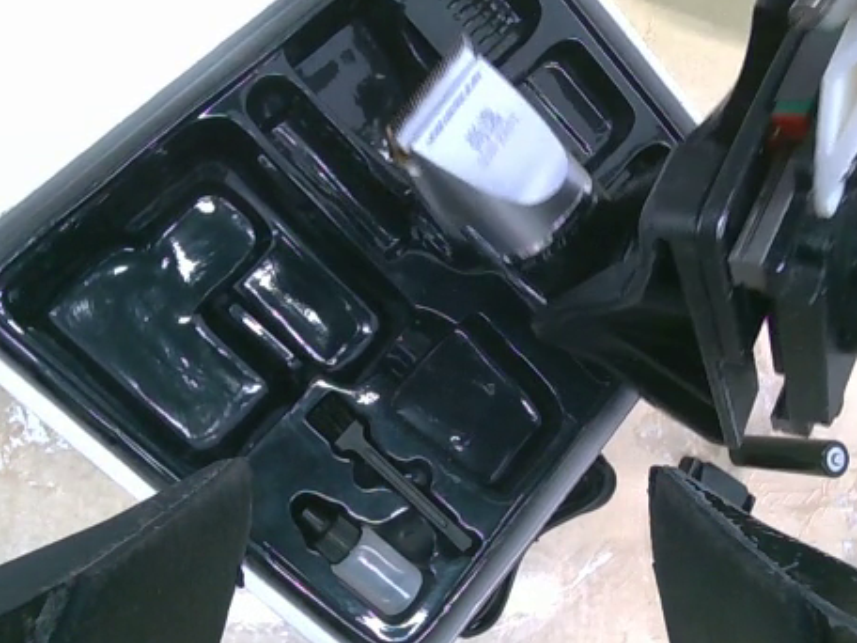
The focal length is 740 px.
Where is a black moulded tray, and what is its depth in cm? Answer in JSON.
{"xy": [239, 266], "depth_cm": 29.7}
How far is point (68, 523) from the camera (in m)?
0.279
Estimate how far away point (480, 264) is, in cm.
29.9
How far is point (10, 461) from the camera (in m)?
0.272
